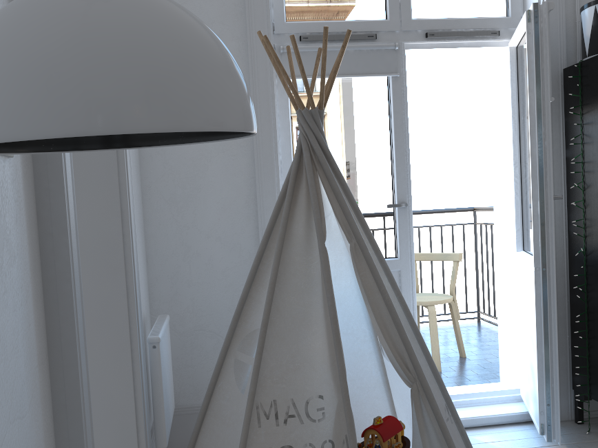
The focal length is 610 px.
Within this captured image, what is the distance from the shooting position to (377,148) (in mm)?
2979

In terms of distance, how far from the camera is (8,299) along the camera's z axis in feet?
2.87

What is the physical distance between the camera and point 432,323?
385cm

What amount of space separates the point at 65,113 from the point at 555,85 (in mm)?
2982

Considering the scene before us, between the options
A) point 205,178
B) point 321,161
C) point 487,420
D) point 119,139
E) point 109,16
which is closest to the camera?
point 109,16

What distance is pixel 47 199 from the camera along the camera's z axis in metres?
1.05

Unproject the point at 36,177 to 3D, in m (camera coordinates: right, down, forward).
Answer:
(-0.45, -0.08, 1.05)

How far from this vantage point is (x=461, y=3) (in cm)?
303

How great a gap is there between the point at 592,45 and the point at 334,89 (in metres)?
1.13

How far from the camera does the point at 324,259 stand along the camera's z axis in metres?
1.93

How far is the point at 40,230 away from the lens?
1052 mm

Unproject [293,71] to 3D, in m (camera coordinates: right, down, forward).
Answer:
(-0.02, -0.55, 2.23)

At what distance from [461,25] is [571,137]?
0.75 m

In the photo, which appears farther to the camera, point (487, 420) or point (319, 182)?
point (487, 420)

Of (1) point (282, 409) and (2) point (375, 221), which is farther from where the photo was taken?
(2) point (375, 221)

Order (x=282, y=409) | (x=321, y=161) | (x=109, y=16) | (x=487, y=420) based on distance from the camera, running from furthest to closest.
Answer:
(x=487, y=420) > (x=321, y=161) > (x=282, y=409) > (x=109, y=16)

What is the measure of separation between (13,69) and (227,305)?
2.48 meters

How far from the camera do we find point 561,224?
116 inches

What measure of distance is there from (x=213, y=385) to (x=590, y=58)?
6.88 ft

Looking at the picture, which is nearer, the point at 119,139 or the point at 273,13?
the point at 119,139

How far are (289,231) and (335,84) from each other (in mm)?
1141

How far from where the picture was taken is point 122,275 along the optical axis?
1.89 m

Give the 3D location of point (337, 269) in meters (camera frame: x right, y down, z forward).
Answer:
(0.15, 0.17, 2.29)
